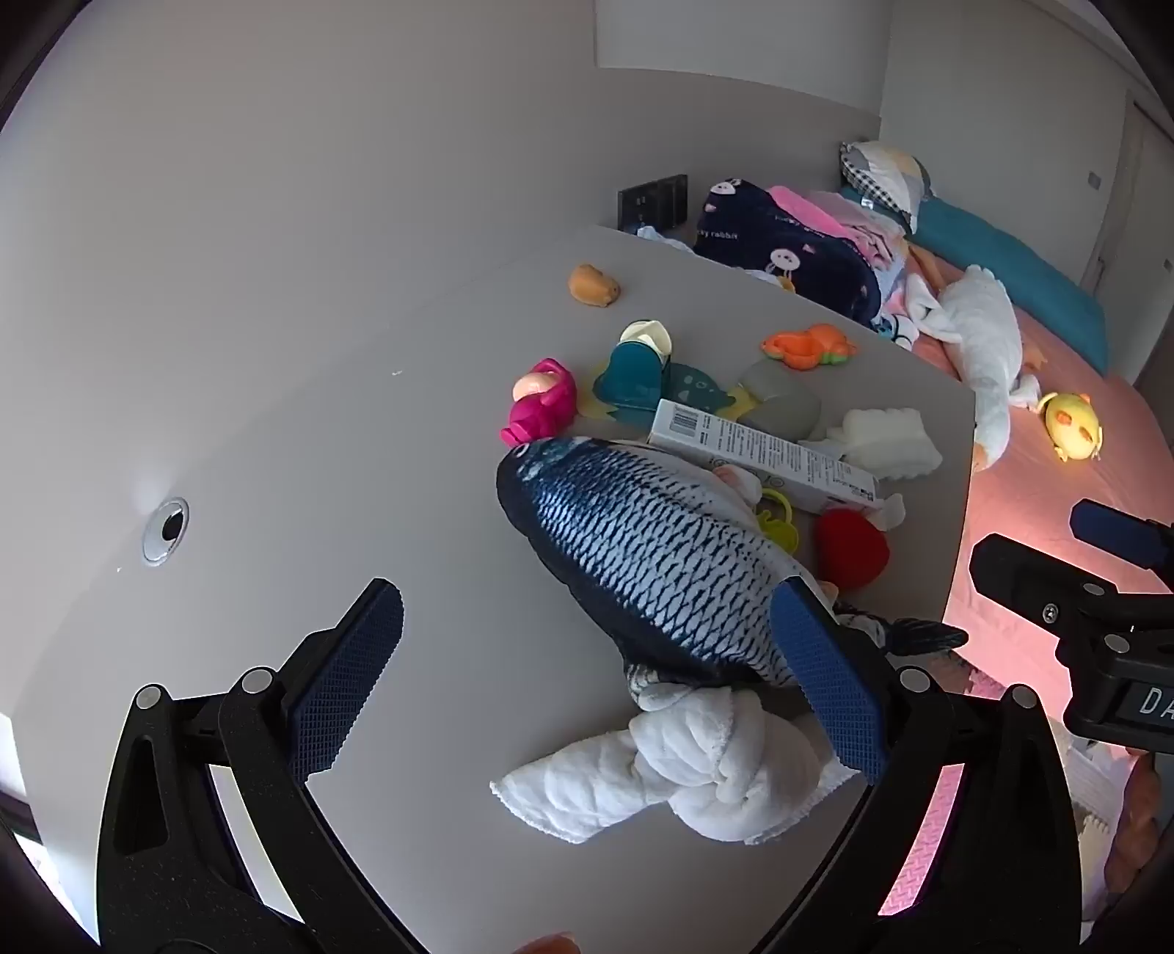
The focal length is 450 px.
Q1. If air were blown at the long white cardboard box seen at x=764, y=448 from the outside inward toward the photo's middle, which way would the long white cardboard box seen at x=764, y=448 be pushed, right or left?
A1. left

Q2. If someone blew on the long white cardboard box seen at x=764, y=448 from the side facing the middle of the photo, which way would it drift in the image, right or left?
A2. right

